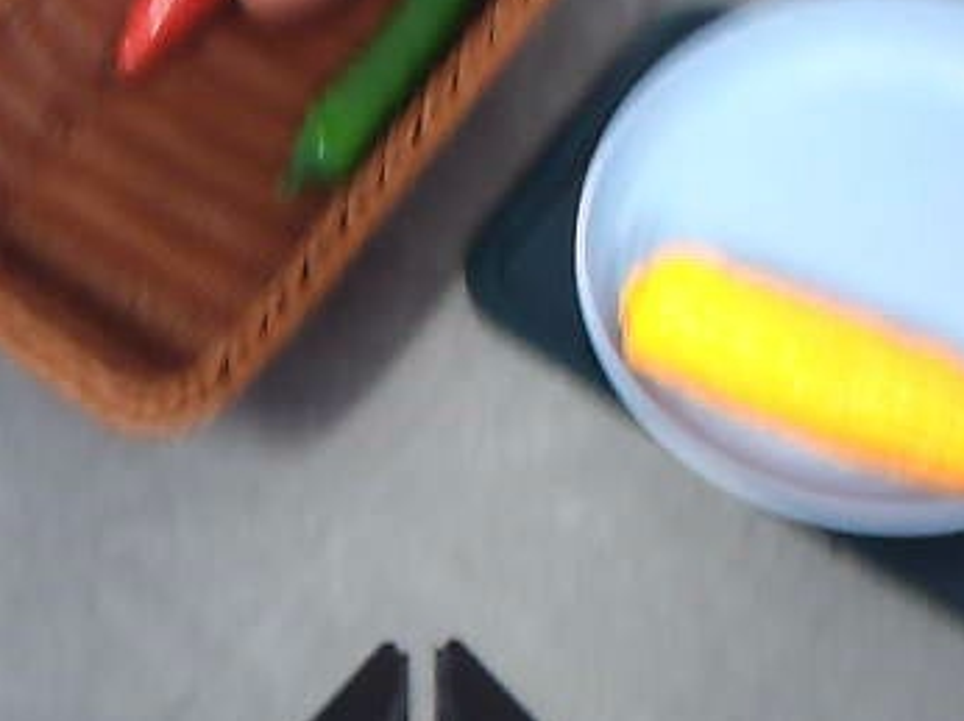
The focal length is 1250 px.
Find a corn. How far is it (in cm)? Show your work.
Position in the image: (831, 374)
Edges: (806, 450), (865, 312)
Size in the image = √((865 − 806)² + (450 − 312)²) = 150 px
Real size ≈ 4.8 cm
Depth = focal length × real size / size in the image = 1250 × 4.8 / 150 = 40.0 cm
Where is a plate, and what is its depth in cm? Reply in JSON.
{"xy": [923, 132], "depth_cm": 46.0}
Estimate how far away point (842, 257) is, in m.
0.447
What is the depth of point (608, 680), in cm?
40.7
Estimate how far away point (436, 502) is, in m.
0.442
